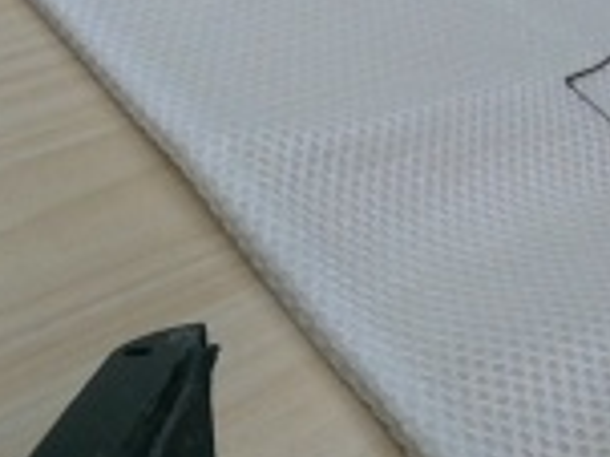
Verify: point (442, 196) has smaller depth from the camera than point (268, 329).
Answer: nope
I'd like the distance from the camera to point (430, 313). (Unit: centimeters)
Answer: about 21 centimetres
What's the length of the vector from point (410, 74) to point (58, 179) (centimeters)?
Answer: about 11 centimetres
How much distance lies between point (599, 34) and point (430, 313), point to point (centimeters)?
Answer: about 15 centimetres
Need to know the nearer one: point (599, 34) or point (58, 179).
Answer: point (58, 179)
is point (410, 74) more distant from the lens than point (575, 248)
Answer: yep
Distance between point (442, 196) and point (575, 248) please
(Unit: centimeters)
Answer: about 4 centimetres
